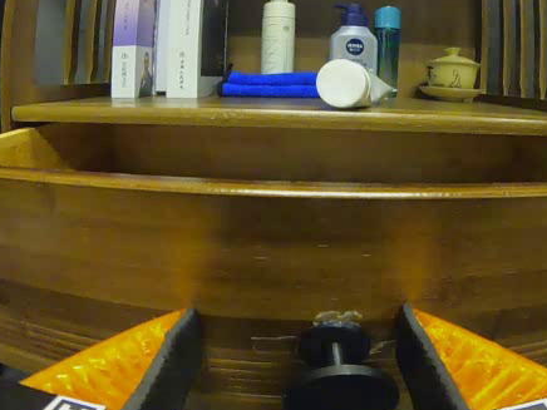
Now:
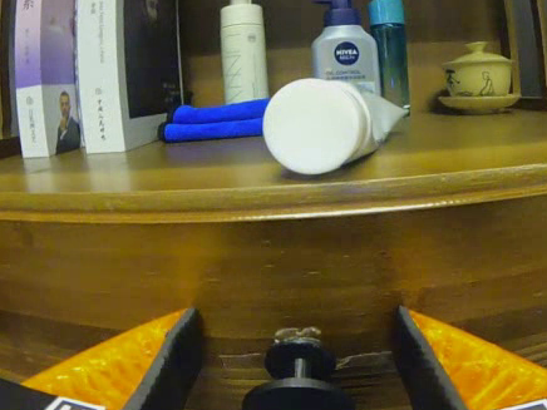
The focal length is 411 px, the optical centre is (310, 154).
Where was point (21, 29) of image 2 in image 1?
[122, 2]
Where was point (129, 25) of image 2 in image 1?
[205, 10]
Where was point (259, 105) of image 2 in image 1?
[292, 76]
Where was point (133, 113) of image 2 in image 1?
[202, 72]
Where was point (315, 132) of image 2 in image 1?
[338, 84]
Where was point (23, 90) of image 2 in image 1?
[119, 48]
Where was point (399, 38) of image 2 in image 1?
[395, 39]
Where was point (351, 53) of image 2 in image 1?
[358, 47]
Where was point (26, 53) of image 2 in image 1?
[125, 21]
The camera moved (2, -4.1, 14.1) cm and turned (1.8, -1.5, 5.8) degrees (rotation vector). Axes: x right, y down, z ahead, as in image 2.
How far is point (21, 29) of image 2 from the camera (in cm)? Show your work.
Match in image 1: (122, 2)
Lens distortion: too large to triangulate
Depth ≈ 25.5 cm
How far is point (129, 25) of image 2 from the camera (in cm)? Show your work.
Match in image 1: (205, 10)
Lens distortion: too large to triangulate
Depth ≈ 28.4 cm
